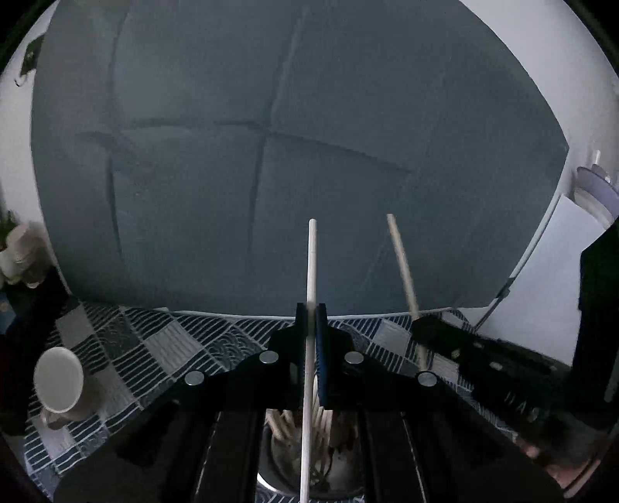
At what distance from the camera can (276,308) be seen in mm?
416

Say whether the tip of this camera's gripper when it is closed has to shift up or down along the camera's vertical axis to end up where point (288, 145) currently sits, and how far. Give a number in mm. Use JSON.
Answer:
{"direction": "up", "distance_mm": 155}

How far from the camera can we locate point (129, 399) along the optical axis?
21.7 cm

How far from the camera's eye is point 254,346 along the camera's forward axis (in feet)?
1.214

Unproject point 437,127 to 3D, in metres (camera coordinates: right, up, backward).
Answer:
(0.178, 0.173, -0.261)

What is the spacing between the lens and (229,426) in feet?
0.159

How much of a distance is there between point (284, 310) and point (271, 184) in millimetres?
240

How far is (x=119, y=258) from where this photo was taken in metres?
0.285

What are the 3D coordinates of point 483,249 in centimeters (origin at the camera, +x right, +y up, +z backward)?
(41.0, 0.7, -44.7)

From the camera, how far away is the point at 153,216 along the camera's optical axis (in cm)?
26.2

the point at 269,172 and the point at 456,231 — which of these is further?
the point at 456,231

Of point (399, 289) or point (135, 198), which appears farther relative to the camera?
point (399, 289)

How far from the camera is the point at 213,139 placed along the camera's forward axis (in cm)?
22.5

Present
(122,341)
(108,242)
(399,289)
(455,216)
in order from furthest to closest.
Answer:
(399,289) → (455,216) → (122,341) → (108,242)

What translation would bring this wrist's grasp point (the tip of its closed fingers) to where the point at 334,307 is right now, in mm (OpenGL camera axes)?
(49, -70, -315)

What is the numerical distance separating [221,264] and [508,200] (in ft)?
1.897

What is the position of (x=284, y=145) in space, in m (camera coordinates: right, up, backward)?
(-0.027, 0.120, -0.246)

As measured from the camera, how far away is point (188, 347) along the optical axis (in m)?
0.329

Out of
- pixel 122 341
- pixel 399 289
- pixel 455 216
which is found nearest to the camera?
pixel 122 341

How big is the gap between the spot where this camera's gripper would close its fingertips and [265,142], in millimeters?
196

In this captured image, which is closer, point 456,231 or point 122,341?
point 122,341

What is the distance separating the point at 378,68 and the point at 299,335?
28.4 cm

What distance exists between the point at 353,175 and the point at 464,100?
21.8 cm

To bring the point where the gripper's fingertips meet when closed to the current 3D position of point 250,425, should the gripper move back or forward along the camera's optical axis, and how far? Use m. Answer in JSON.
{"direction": "back", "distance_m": 0.080}

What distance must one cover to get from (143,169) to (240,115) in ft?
0.441

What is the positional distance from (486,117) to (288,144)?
1.068ft

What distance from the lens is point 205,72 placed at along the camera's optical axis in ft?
0.582
